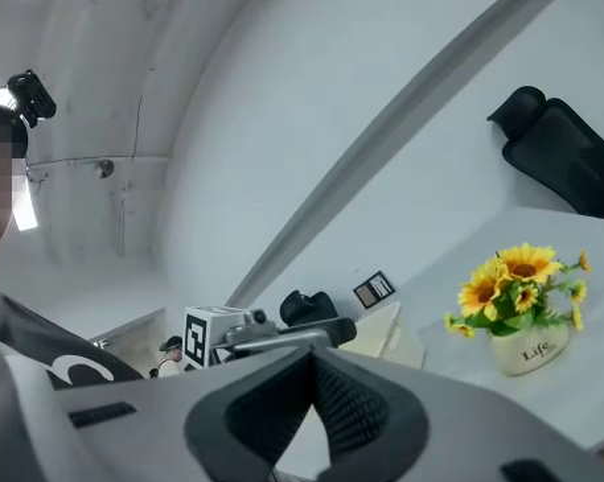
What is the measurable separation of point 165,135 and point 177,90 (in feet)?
1.362

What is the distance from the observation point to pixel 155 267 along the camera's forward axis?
240.8 centimetres

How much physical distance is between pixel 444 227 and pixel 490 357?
0.735 m

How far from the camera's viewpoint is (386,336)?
312 mm

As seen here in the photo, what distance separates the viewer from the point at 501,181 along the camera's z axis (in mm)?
628

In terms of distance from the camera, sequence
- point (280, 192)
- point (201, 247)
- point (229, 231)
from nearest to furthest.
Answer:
point (280, 192) < point (229, 231) < point (201, 247)

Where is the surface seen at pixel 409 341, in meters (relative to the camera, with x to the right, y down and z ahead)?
(0.218, 0.207, 0.348)

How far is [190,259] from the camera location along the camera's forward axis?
1.823 meters

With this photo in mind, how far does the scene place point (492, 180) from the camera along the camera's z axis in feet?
2.133

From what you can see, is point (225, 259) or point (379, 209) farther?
point (225, 259)

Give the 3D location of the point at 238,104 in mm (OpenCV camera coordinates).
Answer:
(-428, -891, 1167)

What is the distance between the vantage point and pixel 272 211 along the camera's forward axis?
1.167m

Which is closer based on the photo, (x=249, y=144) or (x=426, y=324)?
(x=426, y=324)

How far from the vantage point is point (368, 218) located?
3.268 feet

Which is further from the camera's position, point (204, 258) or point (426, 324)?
point (204, 258)

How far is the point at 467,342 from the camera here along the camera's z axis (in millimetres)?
291

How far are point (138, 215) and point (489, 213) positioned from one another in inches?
118.25

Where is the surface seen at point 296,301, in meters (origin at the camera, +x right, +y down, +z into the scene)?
(-0.034, 0.354, 1.136)

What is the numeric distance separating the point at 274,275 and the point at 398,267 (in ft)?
2.777

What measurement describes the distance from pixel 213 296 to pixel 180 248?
0.636 m

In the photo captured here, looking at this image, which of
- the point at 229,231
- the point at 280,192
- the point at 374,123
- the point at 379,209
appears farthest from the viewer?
the point at 229,231

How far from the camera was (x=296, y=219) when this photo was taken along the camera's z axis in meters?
1.158

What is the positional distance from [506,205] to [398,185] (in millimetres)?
526
